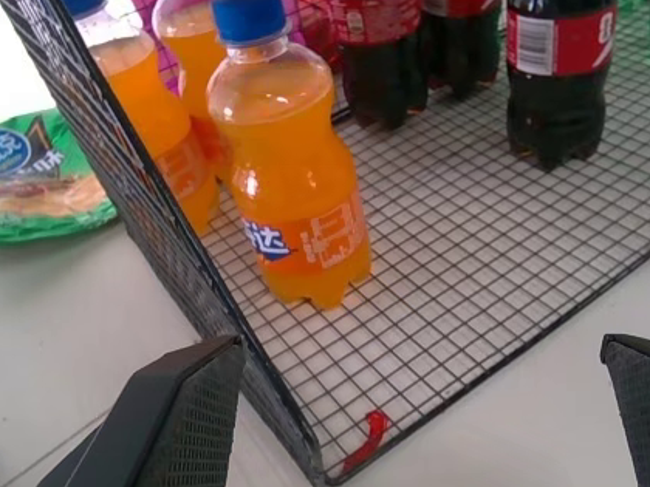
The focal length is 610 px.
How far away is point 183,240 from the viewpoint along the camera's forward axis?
0.196 m

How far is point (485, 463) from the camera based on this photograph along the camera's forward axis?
0.237 meters

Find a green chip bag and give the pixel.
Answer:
(22, 192)

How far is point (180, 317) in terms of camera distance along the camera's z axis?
351 mm

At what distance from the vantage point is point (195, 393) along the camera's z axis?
0.266ft

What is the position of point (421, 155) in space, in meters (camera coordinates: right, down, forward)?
(0.067, -0.060, 0.422)

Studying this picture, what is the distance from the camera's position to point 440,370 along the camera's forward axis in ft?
0.915

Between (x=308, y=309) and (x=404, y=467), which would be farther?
(x=308, y=309)

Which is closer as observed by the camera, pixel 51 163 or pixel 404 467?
pixel 404 467

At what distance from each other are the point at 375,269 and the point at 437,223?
0.051 metres

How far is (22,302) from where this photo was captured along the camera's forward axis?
39.8cm

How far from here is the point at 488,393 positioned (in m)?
0.263

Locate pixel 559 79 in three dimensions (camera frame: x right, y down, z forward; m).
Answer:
(0.132, -0.092, 0.341)

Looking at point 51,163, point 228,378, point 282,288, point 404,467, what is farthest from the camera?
point 51,163

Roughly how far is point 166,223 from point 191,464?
14.1cm

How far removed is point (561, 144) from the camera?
36.7 cm

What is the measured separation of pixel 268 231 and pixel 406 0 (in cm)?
19.2

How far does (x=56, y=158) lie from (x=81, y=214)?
0.080m
